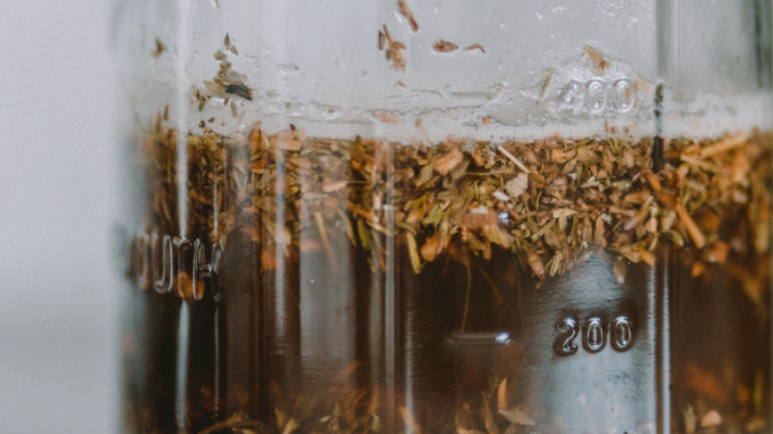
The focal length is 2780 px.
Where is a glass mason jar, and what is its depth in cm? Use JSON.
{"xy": [444, 0], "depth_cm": 39.1}
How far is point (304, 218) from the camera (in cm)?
38.9
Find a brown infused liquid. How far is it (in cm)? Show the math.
Position in the image: (443, 367)
Edges: (125, 372), (767, 355)
Size in pixels = sqrt((767 - 125)**2 + (372 - 355)**2) = 642 px
True size ~ 8.9 cm
Distance from the camera = focal length * true size / size in pixels = 2780 * 8.9 / 642 = 38.5 cm
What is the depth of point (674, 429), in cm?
39.6
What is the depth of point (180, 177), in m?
0.404
